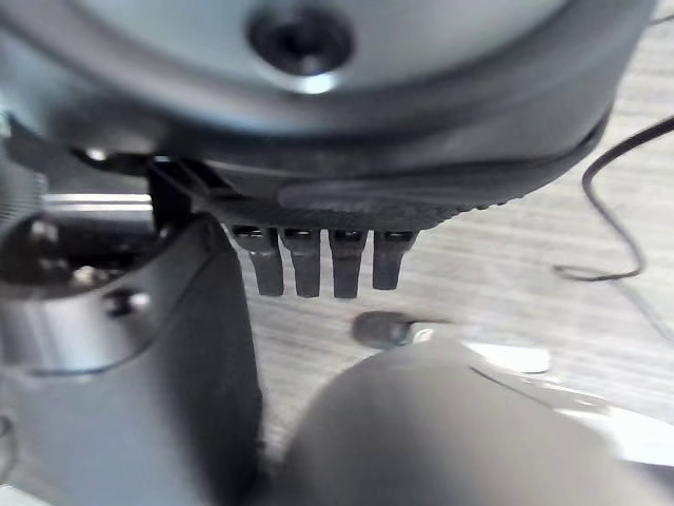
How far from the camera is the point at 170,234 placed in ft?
0.197

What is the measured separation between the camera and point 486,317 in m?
0.583

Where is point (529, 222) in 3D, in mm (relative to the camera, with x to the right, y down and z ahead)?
(347, -76, 565)

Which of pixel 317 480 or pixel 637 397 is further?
pixel 637 397

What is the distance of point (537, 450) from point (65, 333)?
123 mm

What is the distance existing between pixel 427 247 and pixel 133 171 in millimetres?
595

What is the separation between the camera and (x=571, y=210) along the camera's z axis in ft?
1.798

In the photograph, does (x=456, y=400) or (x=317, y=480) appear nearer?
(x=317, y=480)

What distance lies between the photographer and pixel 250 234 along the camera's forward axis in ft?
0.351

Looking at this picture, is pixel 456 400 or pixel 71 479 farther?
pixel 456 400

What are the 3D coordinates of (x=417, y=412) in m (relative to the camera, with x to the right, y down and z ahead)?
(0.026, 0.046, 0.100)

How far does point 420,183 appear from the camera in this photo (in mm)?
66

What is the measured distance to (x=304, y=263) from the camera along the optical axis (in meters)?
0.125

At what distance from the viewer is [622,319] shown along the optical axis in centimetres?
53.0

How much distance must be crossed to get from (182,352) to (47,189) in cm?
3.7

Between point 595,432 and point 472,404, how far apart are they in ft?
0.263

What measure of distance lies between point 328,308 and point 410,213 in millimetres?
594

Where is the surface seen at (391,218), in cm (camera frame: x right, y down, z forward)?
(1.5, -1.2, 8.4)

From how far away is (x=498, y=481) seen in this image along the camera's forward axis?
8.2 cm

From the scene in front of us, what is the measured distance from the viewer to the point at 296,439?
94 millimetres

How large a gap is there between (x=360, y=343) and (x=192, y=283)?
0.607 m

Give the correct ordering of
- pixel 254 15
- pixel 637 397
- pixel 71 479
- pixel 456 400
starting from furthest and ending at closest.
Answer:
pixel 637 397
pixel 456 400
pixel 71 479
pixel 254 15

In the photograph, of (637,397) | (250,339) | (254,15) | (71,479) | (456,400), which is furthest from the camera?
(637,397)
